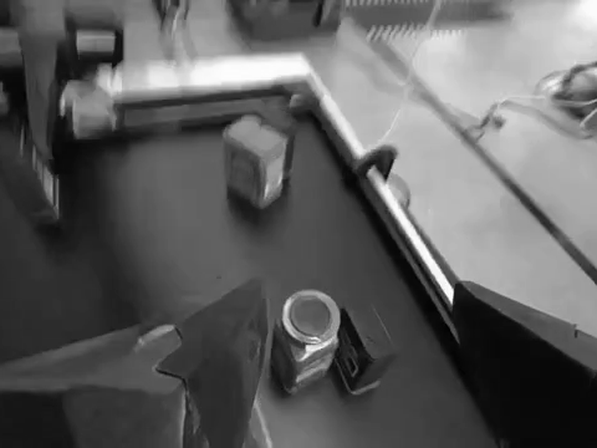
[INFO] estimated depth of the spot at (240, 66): 66.6cm
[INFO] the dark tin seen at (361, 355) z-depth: 34.3cm
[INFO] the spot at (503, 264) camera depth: 151.6cm
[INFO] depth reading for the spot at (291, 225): 51.0cm
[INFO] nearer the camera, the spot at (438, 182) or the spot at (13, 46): The spot at (13, 46)
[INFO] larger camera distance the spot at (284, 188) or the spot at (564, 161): The spot at (564, 161)
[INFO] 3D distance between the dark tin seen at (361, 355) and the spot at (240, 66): 51.2cm
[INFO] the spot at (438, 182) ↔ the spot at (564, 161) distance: 79.2cm
